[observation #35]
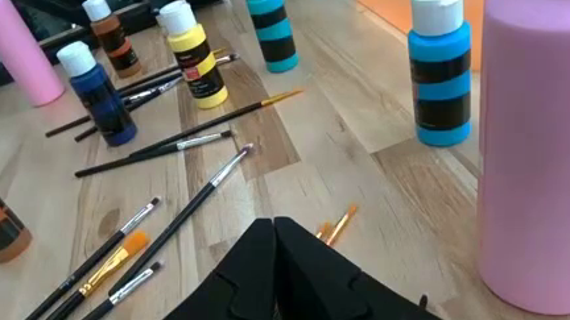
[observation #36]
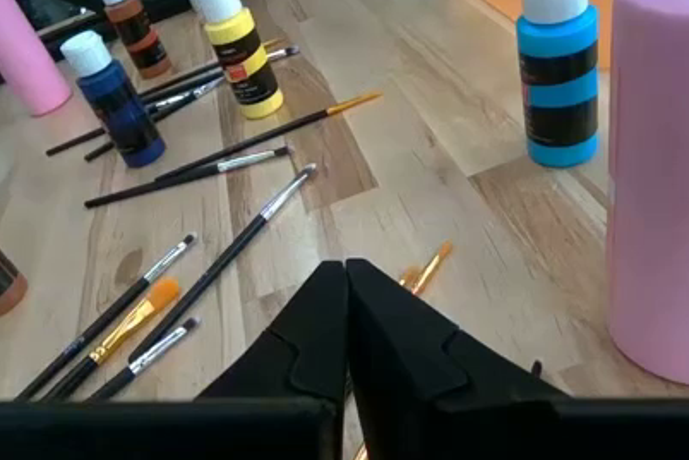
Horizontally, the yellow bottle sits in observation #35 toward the left.
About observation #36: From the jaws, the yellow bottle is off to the left as seen in the photo.
